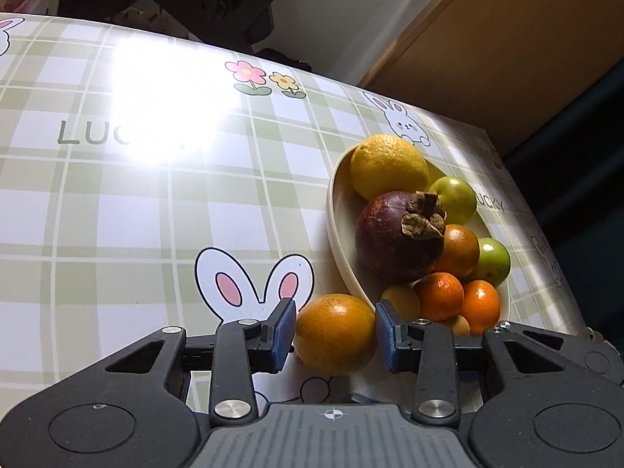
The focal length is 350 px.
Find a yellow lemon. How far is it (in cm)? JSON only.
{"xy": [386, 163], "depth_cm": 23.1}
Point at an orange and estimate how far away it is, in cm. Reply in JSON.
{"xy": [440, 291], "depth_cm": 21.5}
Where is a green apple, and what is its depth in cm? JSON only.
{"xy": [458, 201], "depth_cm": 28.2}
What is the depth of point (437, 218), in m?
0.205
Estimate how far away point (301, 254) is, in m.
0.214
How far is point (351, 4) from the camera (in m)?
0.997
